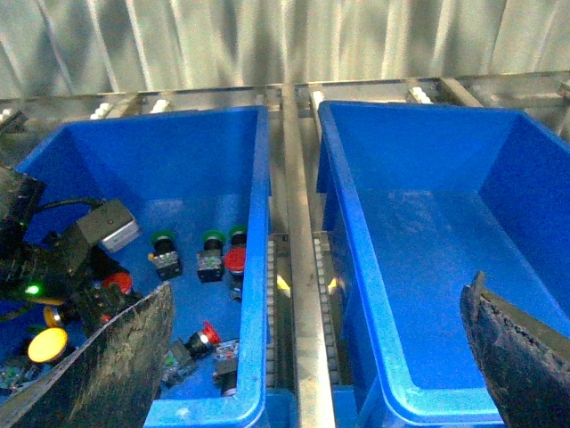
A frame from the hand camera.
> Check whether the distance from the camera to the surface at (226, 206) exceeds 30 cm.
yes
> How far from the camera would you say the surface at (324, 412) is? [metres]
The camera is separated from the surface at (324, 412) by 0.346 m.
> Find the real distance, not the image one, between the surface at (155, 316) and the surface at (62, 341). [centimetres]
The actual distance between the surface at (155, 316) and the surface at (62, 341) is close to 37.8 cm.
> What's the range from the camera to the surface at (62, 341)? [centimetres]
The surface at (62, 341) appears at a camera distance of 38.4 cm.
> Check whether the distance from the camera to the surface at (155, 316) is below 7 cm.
no
